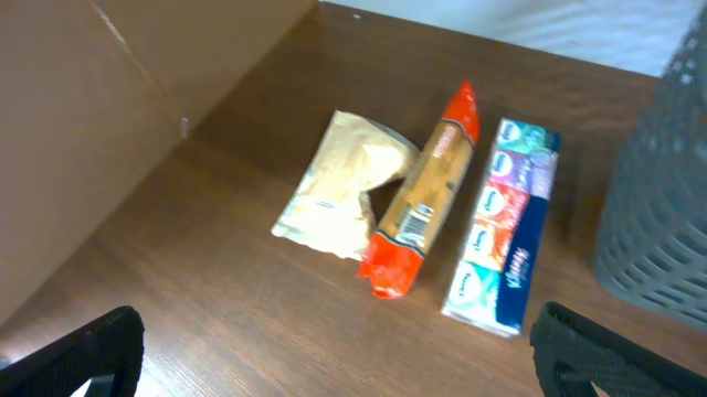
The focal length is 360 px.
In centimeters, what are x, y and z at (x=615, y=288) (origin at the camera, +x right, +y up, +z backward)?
(27.5, -9.4, -37.4)

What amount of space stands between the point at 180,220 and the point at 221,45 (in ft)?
0.988

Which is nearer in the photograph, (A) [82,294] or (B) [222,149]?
(A) [82,294]

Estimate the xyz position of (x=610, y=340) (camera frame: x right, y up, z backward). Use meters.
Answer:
(0.053, -0.029, -0.073)

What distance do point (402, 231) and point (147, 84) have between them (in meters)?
0.420

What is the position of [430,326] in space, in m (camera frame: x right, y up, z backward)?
(0.086, -0.146, -0.406)

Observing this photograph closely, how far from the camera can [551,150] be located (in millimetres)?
441

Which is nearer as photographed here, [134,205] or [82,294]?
[82,294]

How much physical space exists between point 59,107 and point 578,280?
2.135ft

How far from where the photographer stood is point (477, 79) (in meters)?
0.595

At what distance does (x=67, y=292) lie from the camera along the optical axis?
0.486m

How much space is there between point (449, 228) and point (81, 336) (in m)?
0.430

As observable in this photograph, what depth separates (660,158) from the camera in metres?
0.278

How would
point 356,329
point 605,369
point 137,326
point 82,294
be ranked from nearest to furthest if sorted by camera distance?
1. point 605,369
2. point 137,326
3. point 356,329
4. point 82,294

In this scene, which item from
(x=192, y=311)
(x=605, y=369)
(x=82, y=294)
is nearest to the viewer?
(x=605, y=369)

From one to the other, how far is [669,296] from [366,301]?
0.294 m

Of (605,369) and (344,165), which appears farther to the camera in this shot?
(344,165)

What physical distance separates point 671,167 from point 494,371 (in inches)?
9.90

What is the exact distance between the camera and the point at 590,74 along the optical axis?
570 millimetres

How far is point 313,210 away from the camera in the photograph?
478mm

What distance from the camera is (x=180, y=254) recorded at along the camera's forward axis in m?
0.495

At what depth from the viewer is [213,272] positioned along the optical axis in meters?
0.474

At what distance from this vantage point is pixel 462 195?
0.486m
